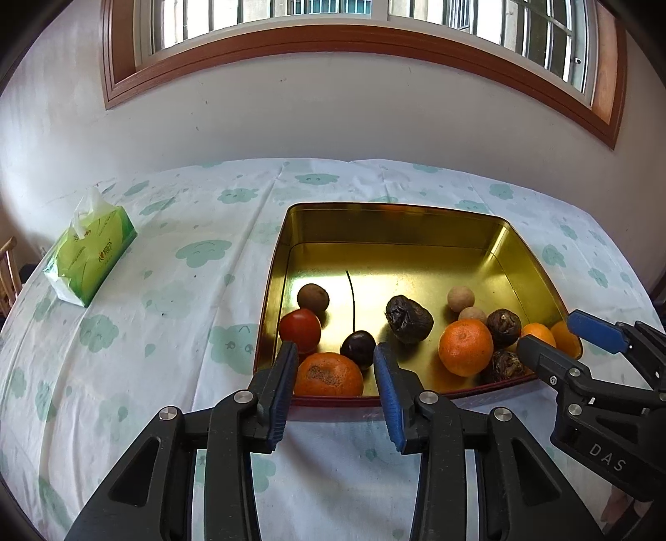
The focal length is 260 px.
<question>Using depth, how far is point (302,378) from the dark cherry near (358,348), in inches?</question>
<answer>1.7</answer>
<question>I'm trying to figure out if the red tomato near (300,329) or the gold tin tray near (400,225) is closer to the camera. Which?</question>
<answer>red tomato</answer>
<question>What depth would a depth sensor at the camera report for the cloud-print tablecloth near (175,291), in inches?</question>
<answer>8.5</answer>
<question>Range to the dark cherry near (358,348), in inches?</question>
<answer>6.3</answer>
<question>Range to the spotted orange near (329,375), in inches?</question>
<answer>5.5</answer>
